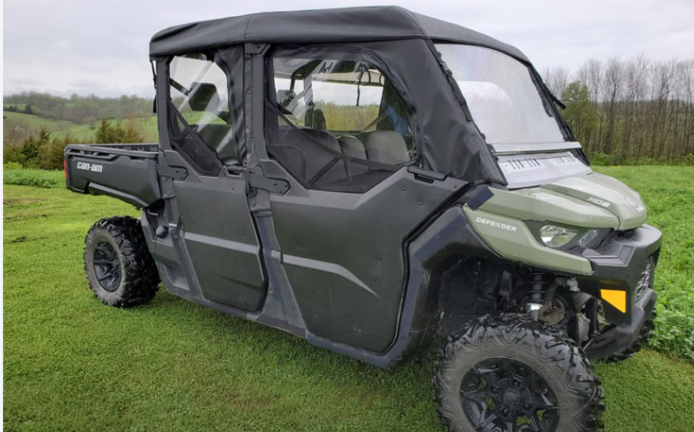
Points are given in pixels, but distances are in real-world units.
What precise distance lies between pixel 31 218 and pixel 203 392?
256 inches

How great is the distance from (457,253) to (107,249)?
129 inches

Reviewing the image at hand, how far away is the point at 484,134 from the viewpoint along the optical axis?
2689mm

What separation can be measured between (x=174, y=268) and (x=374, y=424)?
75.3 inches

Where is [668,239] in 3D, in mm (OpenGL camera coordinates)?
(3807, -282, -6527)

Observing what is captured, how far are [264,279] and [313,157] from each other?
2.73 ft

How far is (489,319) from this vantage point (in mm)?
2641

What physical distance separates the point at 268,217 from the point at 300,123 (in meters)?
0.57

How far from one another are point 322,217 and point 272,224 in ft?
1.34

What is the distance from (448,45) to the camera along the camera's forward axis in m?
2.81

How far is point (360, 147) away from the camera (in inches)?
119

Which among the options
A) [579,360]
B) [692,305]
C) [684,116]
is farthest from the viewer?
[684,116]

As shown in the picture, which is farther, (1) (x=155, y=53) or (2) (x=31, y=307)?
(2) (x=31, y=307)

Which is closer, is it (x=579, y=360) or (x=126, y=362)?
(x=579, y=360)

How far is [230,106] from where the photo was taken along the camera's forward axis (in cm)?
330

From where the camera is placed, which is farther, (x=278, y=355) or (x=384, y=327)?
(x=278, y=355)

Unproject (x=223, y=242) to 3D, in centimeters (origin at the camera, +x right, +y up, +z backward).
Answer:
(-78, -16, -348)

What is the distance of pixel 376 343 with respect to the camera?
296cm

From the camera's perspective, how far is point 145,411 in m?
3.01

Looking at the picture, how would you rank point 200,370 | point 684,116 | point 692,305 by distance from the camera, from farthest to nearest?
point 684,116 > point 692,305 > point 200,370

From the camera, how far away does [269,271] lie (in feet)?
10.9

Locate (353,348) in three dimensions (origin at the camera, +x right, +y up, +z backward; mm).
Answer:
(35, -742, -3096)

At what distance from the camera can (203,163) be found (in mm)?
3553
